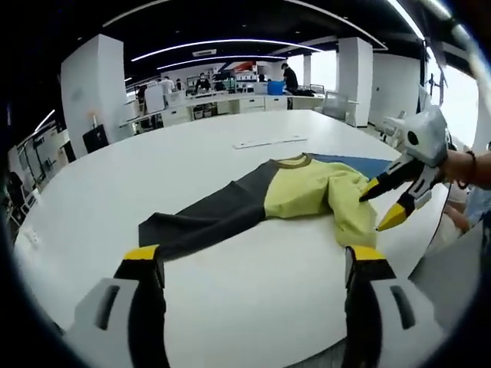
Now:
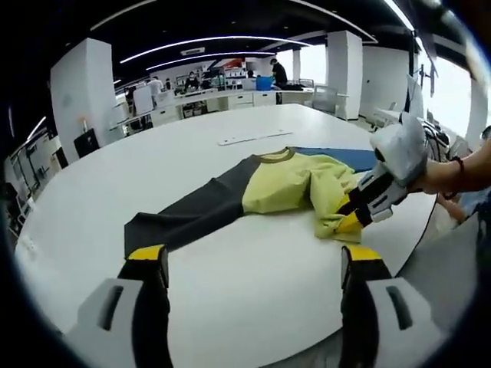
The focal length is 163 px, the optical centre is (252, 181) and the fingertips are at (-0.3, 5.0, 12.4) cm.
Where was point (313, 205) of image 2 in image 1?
[333, 211]
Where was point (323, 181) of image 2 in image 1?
[341, 187]
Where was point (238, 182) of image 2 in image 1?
[258, 186]
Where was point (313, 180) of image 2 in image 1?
[331, 187]
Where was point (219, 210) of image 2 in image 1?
[240, 214]
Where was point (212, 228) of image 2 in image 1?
[233, 231]
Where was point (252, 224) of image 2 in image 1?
[273, 228]
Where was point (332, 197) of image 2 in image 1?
[350, 203]
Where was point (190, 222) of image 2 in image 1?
[209, 226]
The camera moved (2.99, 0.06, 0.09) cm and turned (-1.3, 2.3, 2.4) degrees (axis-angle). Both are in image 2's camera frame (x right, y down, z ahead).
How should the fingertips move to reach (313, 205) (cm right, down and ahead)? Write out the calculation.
Same point in image 1: (333, 211)
Lens distortion: too large to triangulate
Estimated depth: about 26.6 cm
Right of the camera: about 10.6 cm
Down from the camera: about 4.3 cm
From the fingertips = (right, down, depth) - fingertips = (10.6, 4.3, 26.6) - (-0.3, 5.0, 12.4) = (10.9, -0.7, 14.2) cm
Would the fingertips close on that exact spot? no
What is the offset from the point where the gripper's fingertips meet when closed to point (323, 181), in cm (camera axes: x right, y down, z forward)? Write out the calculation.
Same point in image 1: (341, 187)
Lens distortion: too large to triangulate
Estimated depth: about 27.6 cm
Right of the camera: about 12.9 cm
Down from the camera: about 0.0 cm
From the fingertips = (right, down, depth) - fingertips = (12.9, 0.0, 27.6) - (-0.3, 5.0, 12.4) = (13.2, -5.0, 15.2) cm
Would the fingertips close on that exact spot? no
